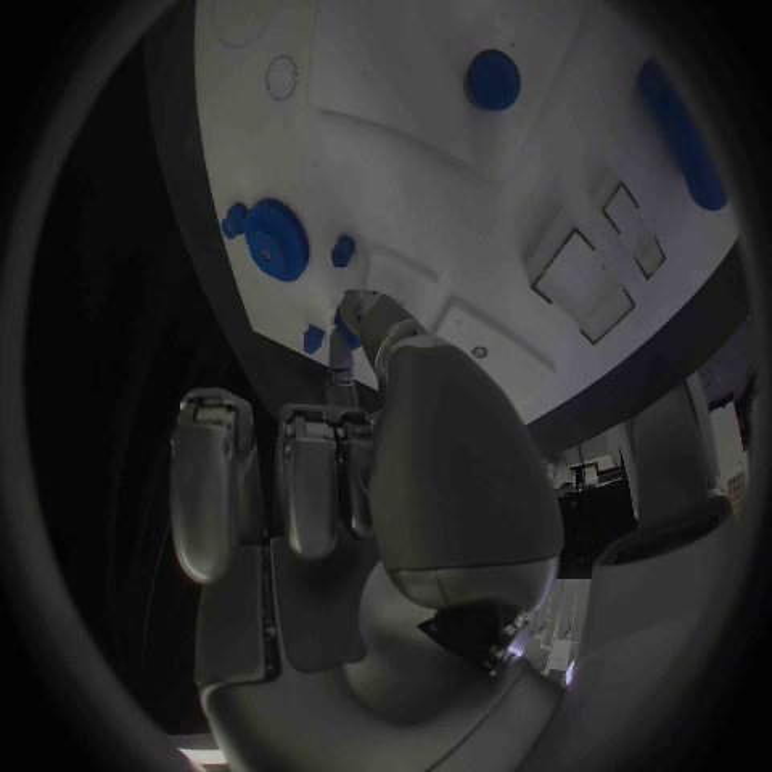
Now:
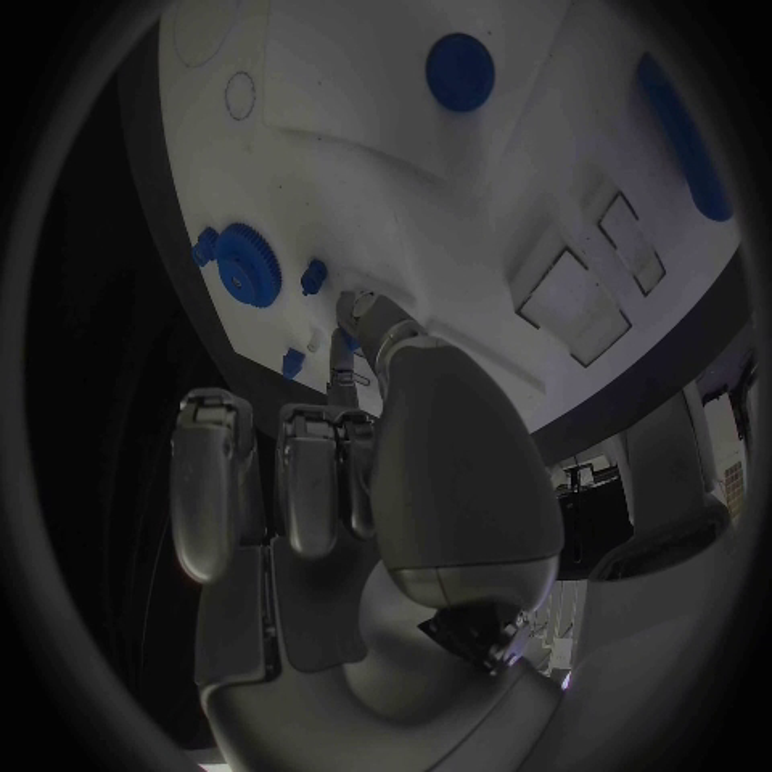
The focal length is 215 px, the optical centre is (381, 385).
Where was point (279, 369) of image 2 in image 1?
[298, 346]
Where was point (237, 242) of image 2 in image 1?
[268, 216]
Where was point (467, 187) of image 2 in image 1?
[490, 174]
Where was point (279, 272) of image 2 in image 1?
[307, 247]
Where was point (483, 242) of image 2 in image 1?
[501, 224]
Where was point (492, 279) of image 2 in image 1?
[509, 259]
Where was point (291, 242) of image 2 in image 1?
[322, 218]
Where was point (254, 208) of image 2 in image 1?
[288, 184]
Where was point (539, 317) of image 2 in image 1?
[552, 293]
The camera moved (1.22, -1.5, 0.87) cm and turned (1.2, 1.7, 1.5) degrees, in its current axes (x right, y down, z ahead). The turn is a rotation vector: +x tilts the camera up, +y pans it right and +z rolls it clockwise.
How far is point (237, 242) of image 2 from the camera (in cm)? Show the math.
Match in image 1: (268, 216)
Lens distortion: too large to triangulate
Depth by eye ≈ 12.2 cm
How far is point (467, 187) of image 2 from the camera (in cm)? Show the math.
Match in image 1: (490, 174)
Lens distortion: too large to triangulate
Depth by eye ≈ 7.4 cm
